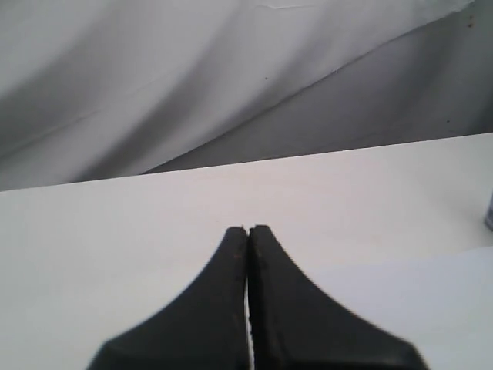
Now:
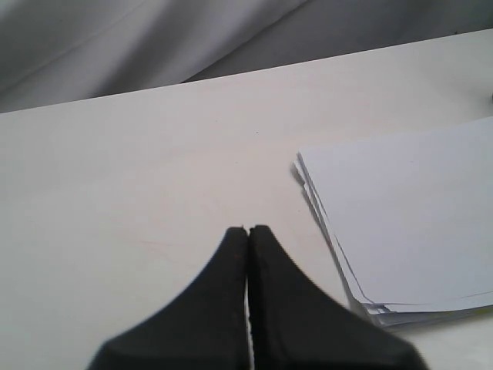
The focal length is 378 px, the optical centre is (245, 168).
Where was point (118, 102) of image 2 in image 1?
[119, 188]
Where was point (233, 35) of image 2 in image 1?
[235, 114]
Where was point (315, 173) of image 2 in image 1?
hidden
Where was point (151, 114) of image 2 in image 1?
[151, 207]
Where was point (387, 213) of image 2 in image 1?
hidden
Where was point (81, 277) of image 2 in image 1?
out of view
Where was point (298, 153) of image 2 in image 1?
hidden
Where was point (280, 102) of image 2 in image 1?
[278, 203]
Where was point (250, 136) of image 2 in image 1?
hidden
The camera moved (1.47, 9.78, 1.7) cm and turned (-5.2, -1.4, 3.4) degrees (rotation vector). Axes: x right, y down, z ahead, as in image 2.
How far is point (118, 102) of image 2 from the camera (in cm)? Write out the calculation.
Match in image 1: (119, 188)
Lens distortion: small
With the camera's turn undone = (119, 188) rotated by (5.2, 1.4, -3.4) degrees = (130, 161)
Shift in y = 161 - 102 = 59 px
Pixels from centre = 161 - 168 = -7 px
Depth = (focal length × move down - pixels from centre × move ahead) / shift = (378 × 9.78 - (-7) × 1.7) / 59 = (3696.84 - (-11.9)) / 59 = 3708.74 / 59 = 62.9 cm
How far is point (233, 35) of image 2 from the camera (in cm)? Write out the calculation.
Match in image 1: (235, 114)
Lens distortion: small
With the camera's turn undone = (235, 114) rotated by (5.2, 1.4, -3.4) degrees = (240, 79)
Shift in y = 79 - 35 = 44 px
Pixels from centre = 79 - 168 = -89 px
Depth = (focal length × move down - pixels from centre × move ahead) / shift = (378 × 9.78 - (-89) × 1.7) / 44 = (3696.84 - (-151.3)) / 44 = 3848.14 / 44 = 87.5 cm
